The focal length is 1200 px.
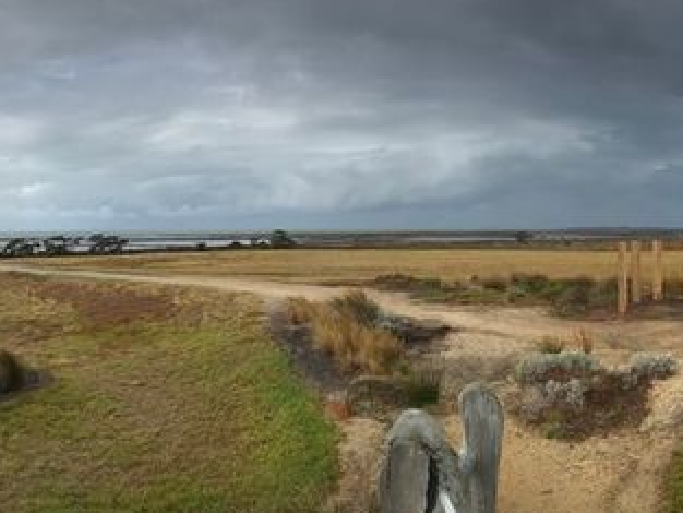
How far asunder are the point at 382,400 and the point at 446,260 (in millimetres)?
40031

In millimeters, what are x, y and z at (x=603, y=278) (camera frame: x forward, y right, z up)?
(32361, 7165, -597)

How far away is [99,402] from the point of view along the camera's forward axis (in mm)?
19348

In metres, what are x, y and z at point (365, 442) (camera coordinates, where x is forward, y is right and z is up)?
(14.72, 0.31, -2.27)

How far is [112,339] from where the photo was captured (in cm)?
2598

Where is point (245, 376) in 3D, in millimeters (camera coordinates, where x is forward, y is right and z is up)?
(19378, -1509, -1922)

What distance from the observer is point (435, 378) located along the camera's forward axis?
54.5ft

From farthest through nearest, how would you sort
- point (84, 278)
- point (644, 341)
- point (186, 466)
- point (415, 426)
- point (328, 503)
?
1. point (84, 278)
2. point (644, 341)
3. point (186, 466)
4. point (328, 503)
5. point (415, 426)

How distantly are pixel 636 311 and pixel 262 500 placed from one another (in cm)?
1281

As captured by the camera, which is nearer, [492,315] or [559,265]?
[492,315]

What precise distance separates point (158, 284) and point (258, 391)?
49.6 feet

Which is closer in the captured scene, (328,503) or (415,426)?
(415,426)

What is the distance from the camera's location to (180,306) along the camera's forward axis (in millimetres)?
27831

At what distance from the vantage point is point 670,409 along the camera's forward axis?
44.8 ft

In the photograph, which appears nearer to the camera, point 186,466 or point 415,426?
point 415,426

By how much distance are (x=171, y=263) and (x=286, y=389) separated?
1492 inches

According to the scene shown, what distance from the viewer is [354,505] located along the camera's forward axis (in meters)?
13.2

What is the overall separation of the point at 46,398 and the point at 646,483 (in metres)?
11.1

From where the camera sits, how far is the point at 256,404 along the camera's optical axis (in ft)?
58.1

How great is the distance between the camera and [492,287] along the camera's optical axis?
1227 inches

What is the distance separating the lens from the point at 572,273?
3968 cm

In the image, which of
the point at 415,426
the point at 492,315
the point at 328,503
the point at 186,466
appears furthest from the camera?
the point at 492,315

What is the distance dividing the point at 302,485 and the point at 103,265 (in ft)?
131
